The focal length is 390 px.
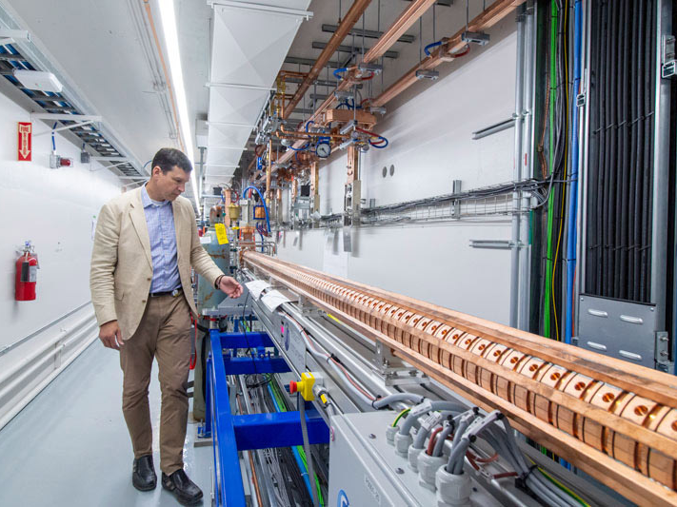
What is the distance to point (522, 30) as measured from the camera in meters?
2.09

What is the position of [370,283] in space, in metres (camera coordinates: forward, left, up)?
(3.88, -0.31, -0.30)

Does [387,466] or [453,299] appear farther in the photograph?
[453,299]

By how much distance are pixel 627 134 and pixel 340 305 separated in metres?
1.25

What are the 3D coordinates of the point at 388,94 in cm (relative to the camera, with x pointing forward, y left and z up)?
(317, -40, 127)

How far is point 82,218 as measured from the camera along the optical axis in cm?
438

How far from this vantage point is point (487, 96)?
8.06ft

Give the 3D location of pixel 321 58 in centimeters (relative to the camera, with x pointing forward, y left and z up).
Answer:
(311, 14, 154)

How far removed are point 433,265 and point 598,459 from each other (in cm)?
245

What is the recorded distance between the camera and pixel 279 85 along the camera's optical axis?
4043 mm

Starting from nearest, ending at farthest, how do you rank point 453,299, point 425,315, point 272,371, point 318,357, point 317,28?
point 425,315 → point 318,357 → point 272,371 → point 453,299 → point 317,28

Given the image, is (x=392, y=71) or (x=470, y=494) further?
(x=392, y=71)

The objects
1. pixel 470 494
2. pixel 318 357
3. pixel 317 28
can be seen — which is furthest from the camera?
pixel 317 28

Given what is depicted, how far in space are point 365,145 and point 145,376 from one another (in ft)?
8.78

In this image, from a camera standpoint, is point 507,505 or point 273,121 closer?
point 507,505

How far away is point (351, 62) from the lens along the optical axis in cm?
389

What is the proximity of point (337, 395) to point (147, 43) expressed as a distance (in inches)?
109

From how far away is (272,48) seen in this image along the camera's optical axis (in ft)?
7.81

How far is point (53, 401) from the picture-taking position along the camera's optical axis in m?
2.89

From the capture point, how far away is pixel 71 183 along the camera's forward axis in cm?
400

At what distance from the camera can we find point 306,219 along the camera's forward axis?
580cm

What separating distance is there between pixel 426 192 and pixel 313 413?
6.67ft

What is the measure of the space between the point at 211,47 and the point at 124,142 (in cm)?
316
